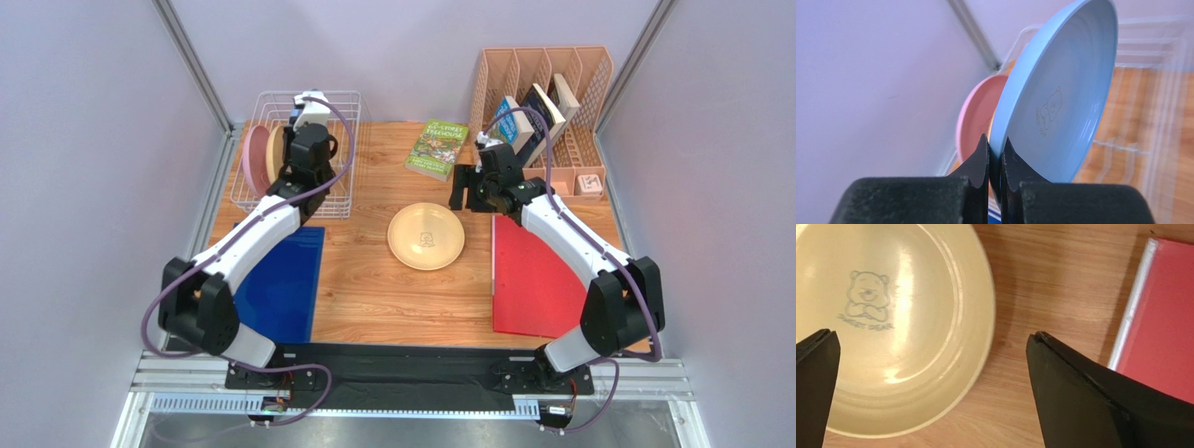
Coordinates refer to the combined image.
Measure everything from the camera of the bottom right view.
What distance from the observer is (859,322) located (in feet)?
0.981

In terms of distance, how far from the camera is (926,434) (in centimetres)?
31.8

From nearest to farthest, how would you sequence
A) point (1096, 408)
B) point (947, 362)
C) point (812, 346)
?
1. point (1096, 408)
2. point (812, 346)
3. point (947, 362)

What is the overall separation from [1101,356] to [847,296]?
0.187 meters

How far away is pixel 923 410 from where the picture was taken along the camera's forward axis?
0.957ft

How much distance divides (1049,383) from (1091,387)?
0.099 feet

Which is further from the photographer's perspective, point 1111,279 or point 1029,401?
point 1029,401

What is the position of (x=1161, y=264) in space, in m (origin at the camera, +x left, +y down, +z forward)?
(-0.097, -0.043, 0.254)

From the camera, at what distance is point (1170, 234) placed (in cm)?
26.5

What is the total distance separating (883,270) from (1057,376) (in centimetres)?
20.4

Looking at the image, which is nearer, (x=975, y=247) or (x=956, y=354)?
(x=975, y=247)

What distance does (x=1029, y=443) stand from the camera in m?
0.310

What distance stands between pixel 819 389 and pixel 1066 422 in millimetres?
75

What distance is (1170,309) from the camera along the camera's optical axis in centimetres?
26.1

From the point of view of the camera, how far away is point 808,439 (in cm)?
11.4

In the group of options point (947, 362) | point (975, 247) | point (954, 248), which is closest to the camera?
point (975, 247)

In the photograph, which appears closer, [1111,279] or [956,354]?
[1111,279]

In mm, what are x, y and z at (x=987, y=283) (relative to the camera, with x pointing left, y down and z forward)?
(6, -35, 272)

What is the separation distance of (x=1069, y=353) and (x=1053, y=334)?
0.168 meters

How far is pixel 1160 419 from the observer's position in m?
0.076

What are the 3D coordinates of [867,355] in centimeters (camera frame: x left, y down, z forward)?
(9.9, 1.5, 30.6)

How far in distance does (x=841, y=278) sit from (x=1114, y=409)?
253 mm

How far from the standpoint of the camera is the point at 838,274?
11.35 inches
